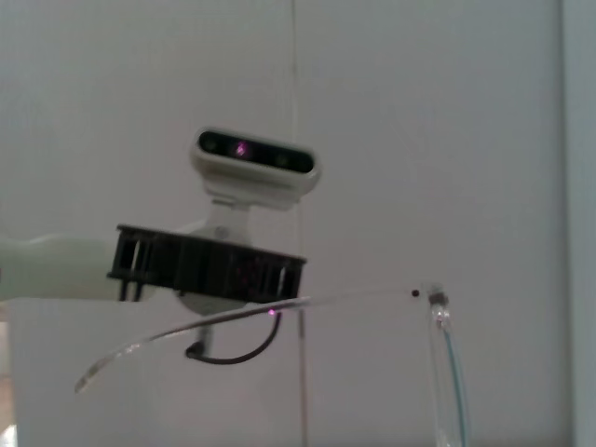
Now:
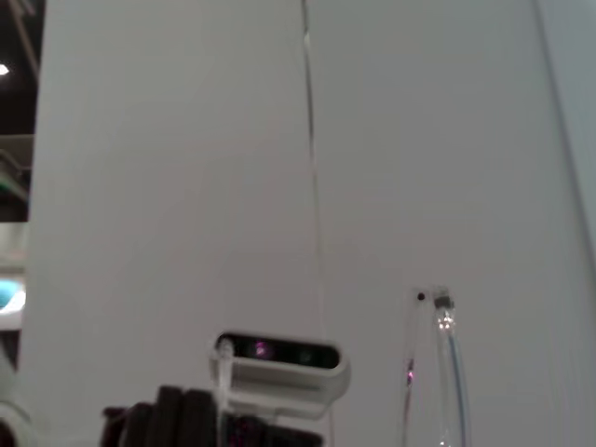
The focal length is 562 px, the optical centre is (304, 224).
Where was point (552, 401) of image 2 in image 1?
[506, 217]
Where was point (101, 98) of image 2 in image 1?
out of view
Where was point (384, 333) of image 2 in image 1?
[359, 152]
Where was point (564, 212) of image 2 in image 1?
[550, 36]
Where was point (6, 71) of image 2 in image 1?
out of view
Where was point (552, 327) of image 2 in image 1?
[518, 150]
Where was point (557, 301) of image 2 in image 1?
[527, 126]
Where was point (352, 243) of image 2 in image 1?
[334, 60]
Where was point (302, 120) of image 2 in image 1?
out of view
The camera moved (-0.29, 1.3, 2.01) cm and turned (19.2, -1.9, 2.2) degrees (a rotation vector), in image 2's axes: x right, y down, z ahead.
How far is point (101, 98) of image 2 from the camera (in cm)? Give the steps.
Match in image 1: out of view, so can't triangulate
Estimated depth ≈ 83.1 cm
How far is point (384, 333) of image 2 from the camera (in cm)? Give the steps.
Match in image 1: (359, 152)
Lens distortion: small
Without the rotation = (359, 152) rotated by (-19.2, 1.9, -2.2) degrees = (380, 340)
Disparity in y = 340 - 333 = 7 px, too small to triangulate
Estimated depth ≈ 72.7 cm
